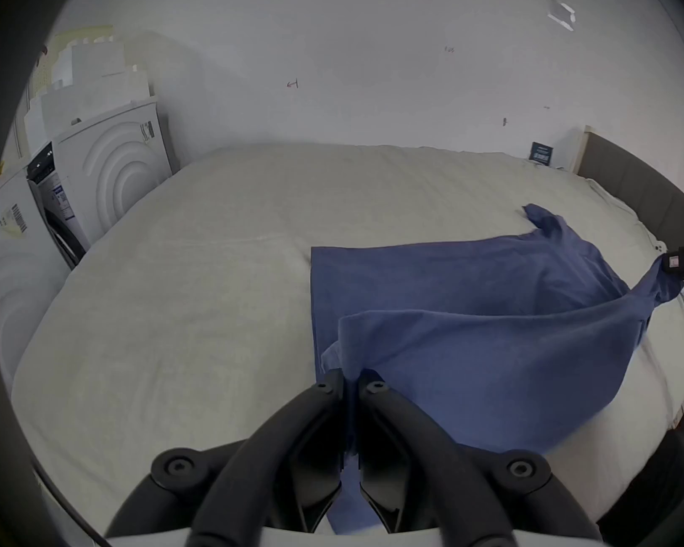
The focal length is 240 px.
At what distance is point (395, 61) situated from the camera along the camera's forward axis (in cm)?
67.6

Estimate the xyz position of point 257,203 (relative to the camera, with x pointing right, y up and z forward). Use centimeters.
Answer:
(-17.6, 14.3, 45.9)

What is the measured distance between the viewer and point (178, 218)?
1.424ft

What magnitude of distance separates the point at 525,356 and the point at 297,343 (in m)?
0.25

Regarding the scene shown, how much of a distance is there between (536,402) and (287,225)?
42.9 cm

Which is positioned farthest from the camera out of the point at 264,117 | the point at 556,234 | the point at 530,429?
the point at 264,117

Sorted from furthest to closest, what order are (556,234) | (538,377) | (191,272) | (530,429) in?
(556,234), (191,272), (538,377), (530,429)

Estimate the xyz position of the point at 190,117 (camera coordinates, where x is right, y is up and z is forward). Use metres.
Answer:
(-0.698, 0.698, 0.790)

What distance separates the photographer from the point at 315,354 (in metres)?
0.23

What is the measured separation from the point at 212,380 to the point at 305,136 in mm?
980

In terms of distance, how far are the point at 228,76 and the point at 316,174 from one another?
2.307ft

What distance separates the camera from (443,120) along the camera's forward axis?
83.9 centimetres

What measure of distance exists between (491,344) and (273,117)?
1062 mm

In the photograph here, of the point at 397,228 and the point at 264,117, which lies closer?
the point at 397,228

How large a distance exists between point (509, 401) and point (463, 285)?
16.0 centimetres

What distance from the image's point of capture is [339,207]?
0.44 metres

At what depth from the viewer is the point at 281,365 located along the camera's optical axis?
22.4 centimetres

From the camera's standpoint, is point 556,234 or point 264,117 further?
point 264,117

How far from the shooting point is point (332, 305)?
0.893 feet

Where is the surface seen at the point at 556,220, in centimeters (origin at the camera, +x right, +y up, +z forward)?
(44.3, 10.6, 35.2)

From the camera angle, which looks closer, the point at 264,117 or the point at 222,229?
the point at 222,229

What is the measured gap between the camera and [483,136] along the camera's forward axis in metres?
0.87

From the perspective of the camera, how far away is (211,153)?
83.3 cm
